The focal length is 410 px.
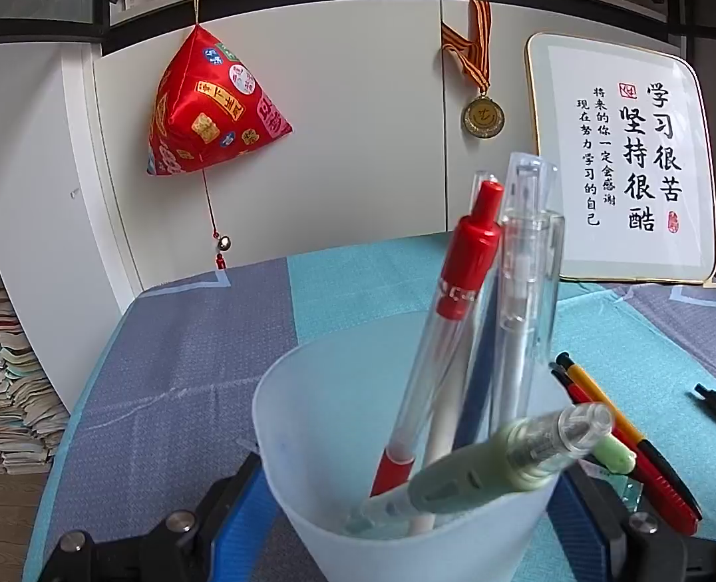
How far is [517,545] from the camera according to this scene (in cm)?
7.9

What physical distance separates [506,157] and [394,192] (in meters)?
0.192

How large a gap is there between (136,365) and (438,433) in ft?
0.882

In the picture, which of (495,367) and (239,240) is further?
(239,240)

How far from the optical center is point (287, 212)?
1.977 ft

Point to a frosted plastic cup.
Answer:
(414, 577)

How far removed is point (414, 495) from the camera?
7.3 cm

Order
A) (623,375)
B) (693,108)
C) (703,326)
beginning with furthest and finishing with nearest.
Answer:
(693,108)
(703,326)
(623,375)

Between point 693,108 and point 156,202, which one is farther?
point 156,202

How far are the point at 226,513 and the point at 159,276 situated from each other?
0.620 metres

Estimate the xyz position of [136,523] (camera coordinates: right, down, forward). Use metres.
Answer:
(-0.114, 0.108, 0.155)

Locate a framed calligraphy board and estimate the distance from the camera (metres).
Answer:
(622, 159), 0.295 metres

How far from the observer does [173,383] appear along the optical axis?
251 millimetres

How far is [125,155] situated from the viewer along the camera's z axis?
1.705 feet

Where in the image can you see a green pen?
[501,459]

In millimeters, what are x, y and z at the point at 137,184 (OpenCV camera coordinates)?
(-339, -168, 543)

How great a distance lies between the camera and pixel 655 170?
0.288 m

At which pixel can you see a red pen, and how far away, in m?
[467, 273], 0.079 m

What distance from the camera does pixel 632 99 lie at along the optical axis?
11.31 inches

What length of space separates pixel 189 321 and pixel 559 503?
31.0 cm

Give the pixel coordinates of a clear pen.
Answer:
(525, 273)

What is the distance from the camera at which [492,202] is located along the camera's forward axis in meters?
0.077
